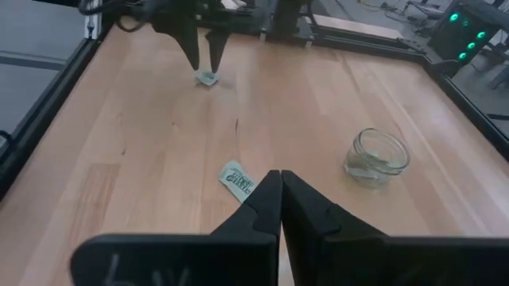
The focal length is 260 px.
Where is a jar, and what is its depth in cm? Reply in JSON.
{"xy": [377, 160], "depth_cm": 32.4}
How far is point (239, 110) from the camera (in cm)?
39.8
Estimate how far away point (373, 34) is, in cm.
68.6
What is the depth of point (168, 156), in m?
0.316
